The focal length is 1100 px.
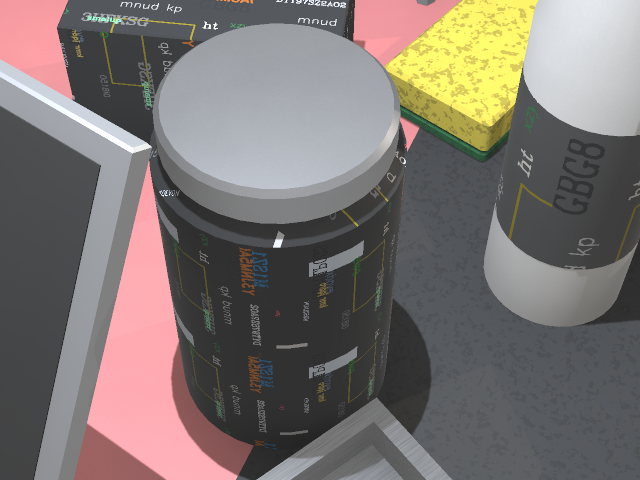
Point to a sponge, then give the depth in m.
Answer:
[466,73], 0.522 m

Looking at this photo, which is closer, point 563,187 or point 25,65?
point 563,187

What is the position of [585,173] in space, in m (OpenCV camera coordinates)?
(0.094, -0.024, 0.390)

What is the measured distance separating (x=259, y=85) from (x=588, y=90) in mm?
110

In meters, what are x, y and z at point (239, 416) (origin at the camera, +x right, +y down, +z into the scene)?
(-0.030, 0.065, 0.407)

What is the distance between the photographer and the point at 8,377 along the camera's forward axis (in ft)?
1.11

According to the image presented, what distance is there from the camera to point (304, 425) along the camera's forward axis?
407 millimetres

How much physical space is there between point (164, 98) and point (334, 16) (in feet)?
0.54

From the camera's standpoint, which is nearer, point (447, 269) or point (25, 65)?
point (447, 269)

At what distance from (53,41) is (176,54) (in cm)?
12.6

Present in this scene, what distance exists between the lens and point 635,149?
0.38 meters

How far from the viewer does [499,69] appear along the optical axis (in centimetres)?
52.4

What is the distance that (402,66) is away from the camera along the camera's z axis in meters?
0.53

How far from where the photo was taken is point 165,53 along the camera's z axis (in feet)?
1.57

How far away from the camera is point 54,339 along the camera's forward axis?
322 millimetres

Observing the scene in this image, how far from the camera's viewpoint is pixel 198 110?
1.083ft

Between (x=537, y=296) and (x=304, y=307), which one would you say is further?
(x=537, y=296)

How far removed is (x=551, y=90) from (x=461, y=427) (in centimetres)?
14.0
